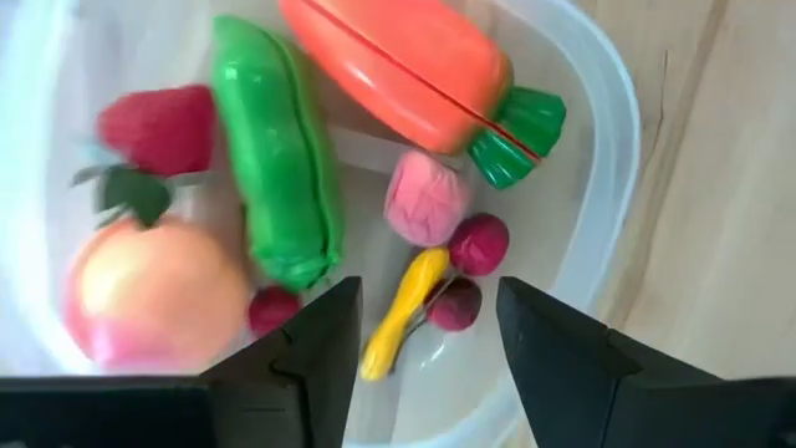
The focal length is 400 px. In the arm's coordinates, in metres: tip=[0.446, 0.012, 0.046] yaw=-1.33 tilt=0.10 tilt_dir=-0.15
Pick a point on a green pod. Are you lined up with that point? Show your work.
Green pod: at (280, 174)
Going straight down, the gripper lands at: (426, 256)
Gap right in the picture ~ -0.045 m
Gap up in the picture ~ 0.032 m
Picture right, in the arm's axes = (cos(yaw), sin(yaw)) = (cos(-1.33), sin(-1.33)) = (0.238, -0.971)
Picture up, in the arm's axes = (-sin(yaw), cos(yaw)) = (0.971, 0.238)
Move = gap right * picture right + gap up * picture up = -0.045 * (0.238, -0.971) + 0.032 * (0.971, 0.238) = (0.020, 0.051) m
Goal = tip + move = (0.446, 0.012) + (0.020, 0.051) = (0.466, 0.063) m
Distance to move = sqrt(0.020**2 + 0.051**2) = 0.055 m
Lined up (within 0.02 m)? 0.055 >= 0.02, so no
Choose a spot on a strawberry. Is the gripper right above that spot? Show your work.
Strawberry: at (156, 125)
Going straight down, the gripper lands at: (426, 256)
Gap right in the picture ~ -0.079 m
Gap up in the picture ~ 0.045 m
Picture right, in the arm's axes = (cos(yaw), sin(yaw)) = (cos(-1.33), sin(-1.33)) = (0.238, -0.971)
Picture up, in the arm's axes = (-sin(yaw), cos(yaw)) = (0.971, 0.238)
Move = gap right * picture right + gap up * picture up = -0.079 * (0.238, -0.971) + 0.045 * (0.971, 0.238) = (0.025, 0.087) m
Goal = tip + move = (0.446, 0.012) + (0.025, 0.087) = (0.471, 0.099) m
Distance to move = sqrt(0.025**2 + 0.087**2) = 0.091 m
Lined up (within 0.02 m)? 0.091 >= 0.02, so no
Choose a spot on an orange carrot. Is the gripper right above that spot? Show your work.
Orange carrot: at (398, 62)
Going straight down, the gripper lands at: (426, 256)
Gap right in the picture ~ -0.011 m
Gap up in the picture ~ 0.060 m
Picture right, in the arm's axes = (cos(yaw), sin(yaw)) = (cos(-1.33), sin(-1.33)) = (0.238, -0.971)
Picture up, in the arm's axes = (-sin(yaw), cos(yaw)) = (0.971, 0.238)
Move = gap right * picture right + gap up * picture up = -0.011 * (0.238, -0.971) + 0.060 * (0.971, 0.238) = (0.056, 0.025) m
Goal = tip + move = (0.446, 0.012) + (0.056, 0.025) = (0.502, 0.037) m
Distance to move = sqrt(0.056**2 + 0.025**2) = 0.061 m
Lined up (within 0.02 m)? 0.061 >= 0.02, so no
